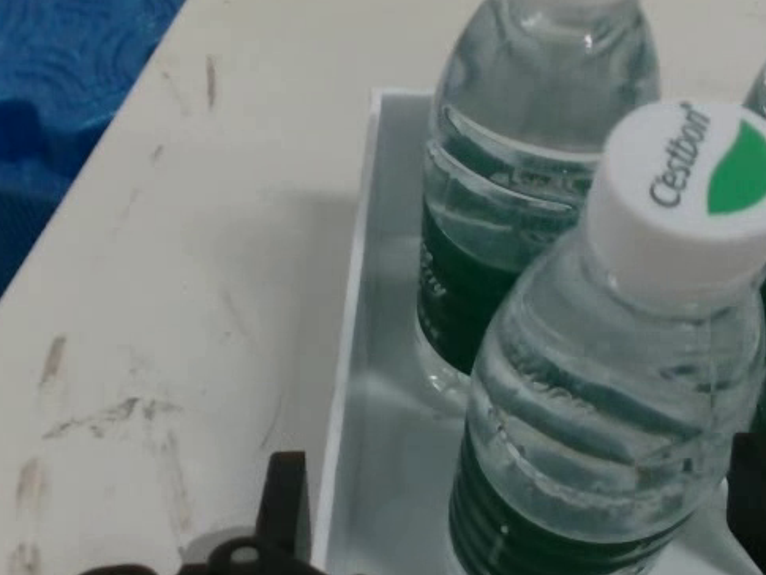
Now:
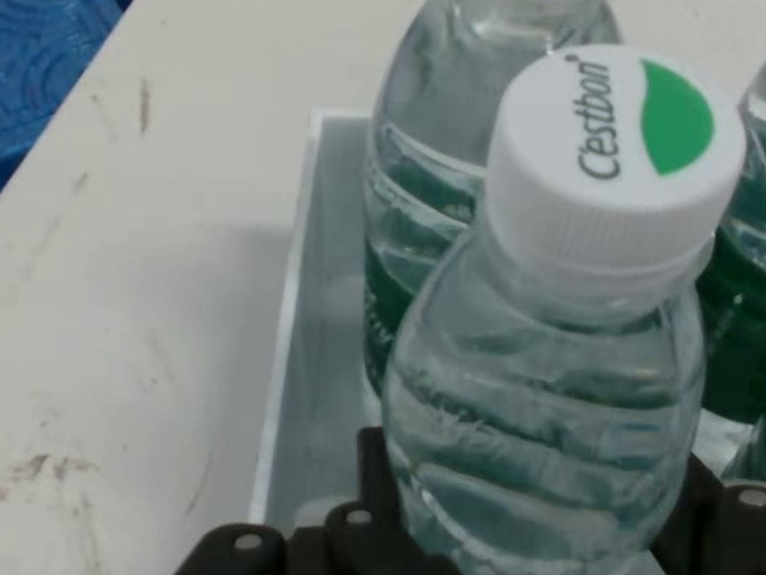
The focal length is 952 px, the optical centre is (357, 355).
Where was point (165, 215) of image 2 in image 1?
[232, 183]
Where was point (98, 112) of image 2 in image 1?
[169, 89]
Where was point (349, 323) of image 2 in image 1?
[404, 279]
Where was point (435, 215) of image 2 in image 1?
[485, 183]
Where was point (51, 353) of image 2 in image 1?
[135, 309]
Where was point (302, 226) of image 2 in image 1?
[365, 194]
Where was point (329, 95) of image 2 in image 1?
[380, 69]
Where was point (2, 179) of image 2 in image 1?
[81, 151]
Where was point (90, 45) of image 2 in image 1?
[157, 22]
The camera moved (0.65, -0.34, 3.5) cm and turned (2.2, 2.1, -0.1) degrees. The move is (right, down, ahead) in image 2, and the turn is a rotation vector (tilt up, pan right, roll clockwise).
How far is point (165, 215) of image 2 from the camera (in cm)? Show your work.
In image 1: (232, 183)
Lens distortion: small
Corrected for the turn = (232, 183) rotated by (-2.2, -2.1, 0.1) degrees = (197, 219)
Parallax in x = 197 - 165 = 32 px
Pixels from centre = 197 - 357 = -160 px
Depth = (focal length × move right - pixels from centre × move ahead) / parallax = (952 × 0.65 - (-160) × 3.5) / 32 = (618.8 - (-560)) / 32 = 1178.8 / 32 = 36.8 cm
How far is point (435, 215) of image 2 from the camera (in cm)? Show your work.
In image 1: (485, 183)
Lens distortion: small
Corrected for the turn = (485, 183) rotated by (-2.2, -2.1, 0.1) degrees = (449, 221)
Parallax in x = 449 - 435 = 14 px
Pixels from centre = 449 - 357 = 92 px
Depth = (focal length × move right - pixels from centre × move ahead) / parallax = (952 × 0.65 - 92 × 3.5) / 14 = (618.8 - 322) / 14 = 296.8 / 14 = 21.2 cm
